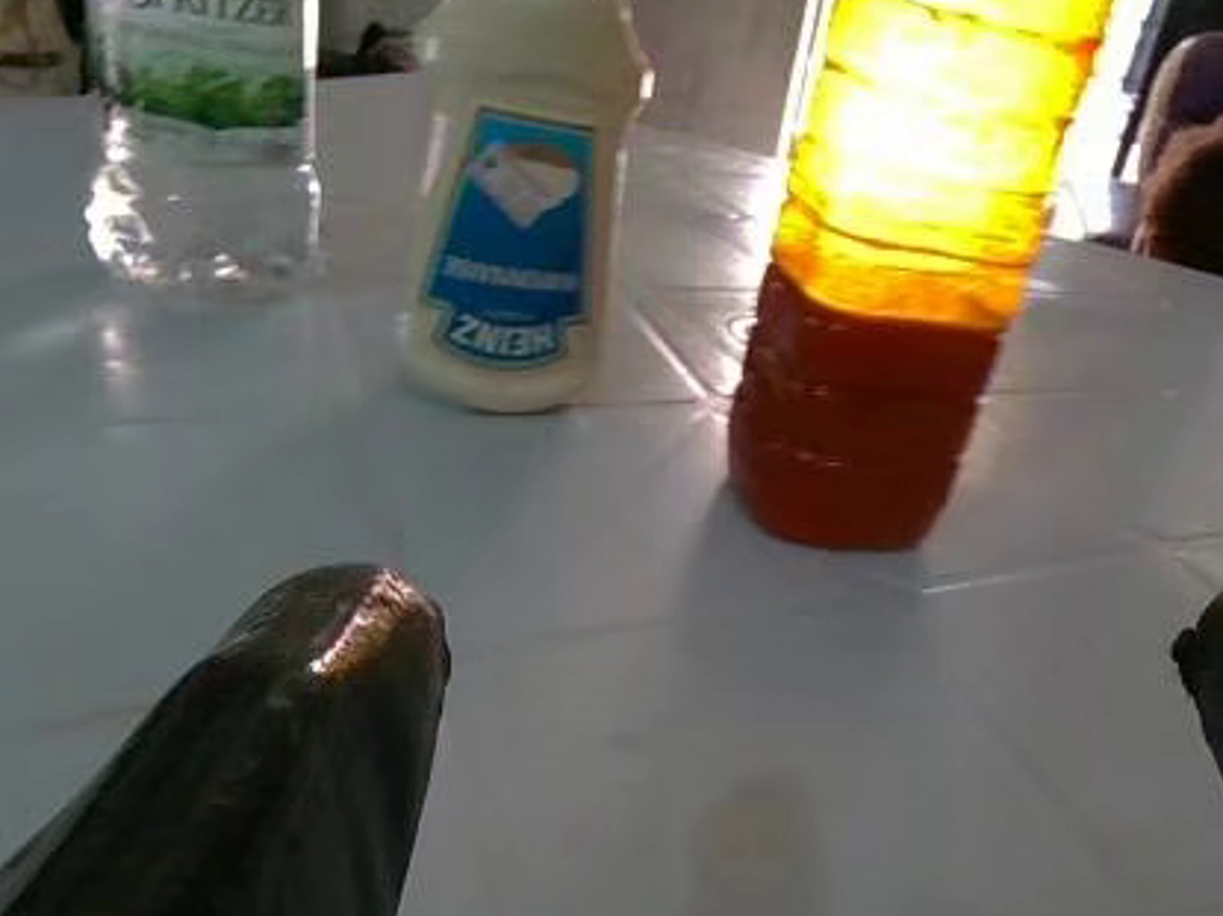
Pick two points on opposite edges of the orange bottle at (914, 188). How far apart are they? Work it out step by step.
Real size ≈ 6.4 cm
Opposite edges: (793, 159), (1044, 221)
Apparent size = √((1044 - 793)² + (221 - 159)²) = 259 px
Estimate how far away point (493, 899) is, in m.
0.190
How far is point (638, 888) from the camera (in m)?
0.199
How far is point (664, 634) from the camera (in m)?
0.268
